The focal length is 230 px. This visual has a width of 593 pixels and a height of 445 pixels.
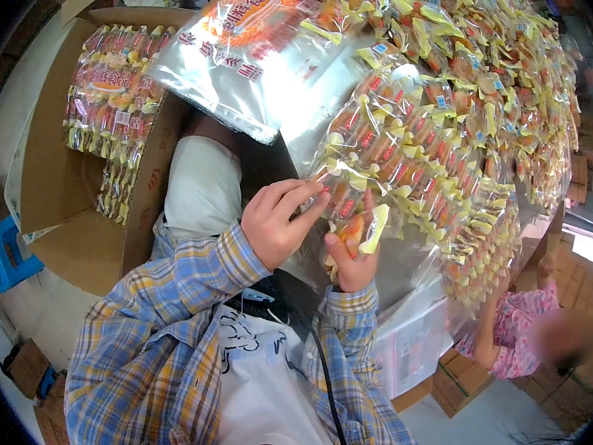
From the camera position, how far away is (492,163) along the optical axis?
16.79 inches

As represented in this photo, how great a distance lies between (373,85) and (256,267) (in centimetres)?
30.2

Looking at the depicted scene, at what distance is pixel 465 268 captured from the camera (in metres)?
0.427

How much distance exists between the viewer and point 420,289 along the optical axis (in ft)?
1.520

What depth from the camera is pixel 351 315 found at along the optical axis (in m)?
0.316

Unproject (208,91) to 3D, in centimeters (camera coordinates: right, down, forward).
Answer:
(-13.3, -19.5, 28.2)

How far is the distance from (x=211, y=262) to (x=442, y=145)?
1.378 feet

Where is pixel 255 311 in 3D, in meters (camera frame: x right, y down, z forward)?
(-0.073, 0.155, 0.373)

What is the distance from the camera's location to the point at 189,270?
0.903ft

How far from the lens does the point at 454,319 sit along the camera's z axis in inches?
23.40

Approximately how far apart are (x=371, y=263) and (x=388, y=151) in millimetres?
167

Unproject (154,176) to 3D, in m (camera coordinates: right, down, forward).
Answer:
(-0.283, -0.090, 0.383)

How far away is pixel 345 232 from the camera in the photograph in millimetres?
284

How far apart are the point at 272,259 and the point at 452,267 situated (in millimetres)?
433

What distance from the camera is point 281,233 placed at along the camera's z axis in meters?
0.260

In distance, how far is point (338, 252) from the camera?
0.285 metres
